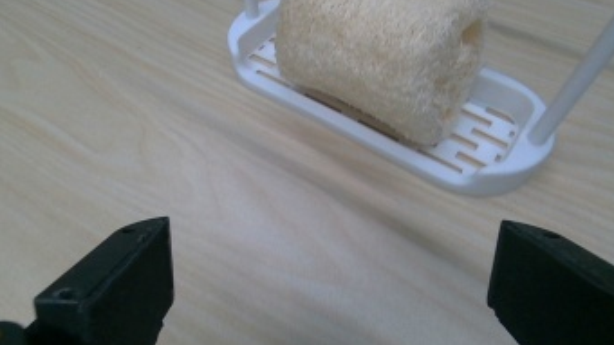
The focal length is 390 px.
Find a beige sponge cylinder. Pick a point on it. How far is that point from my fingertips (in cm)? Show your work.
Where the fingertips would meet: pixel (323, 230), depth ≈ 11.2 cm
Beige sponge cylinder: pixel (378, 47), depth ≈ 14.4 cm
Forward = object depth − fingertip depth = 14.4 − 11.2 = 3.2 cm
Right of the fingertips ≈ 2.3 cm
Down from the fingertips ≈ -6.5 cm
Total distance = √(forward² + right² + down²) = √(3.2² + 2.3² + (-6.5)²) = 7.6 cm
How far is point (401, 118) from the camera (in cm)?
15.4
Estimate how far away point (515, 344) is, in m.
0.14
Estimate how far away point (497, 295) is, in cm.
9.2
